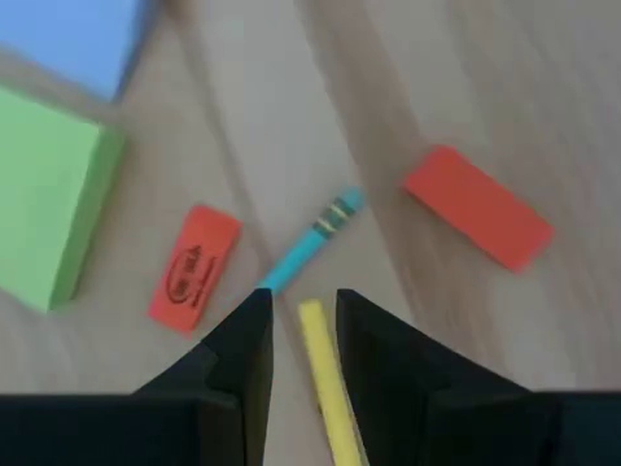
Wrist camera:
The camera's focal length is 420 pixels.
From the hand's current position, the yellow pencil @ 328,379 is to the right.
In the camera picture, the jaws need to travel toward the yellow pencil @ 328,379 by going down.
Measured at the fingertips, my distance to the orange eraser @ 195,266 is 7 centimeters.
For the jaws to reach the teal pencil @ 311,242, they need to travel 1 centimeter right, 0 centimeters up and 5 centimeters forward.
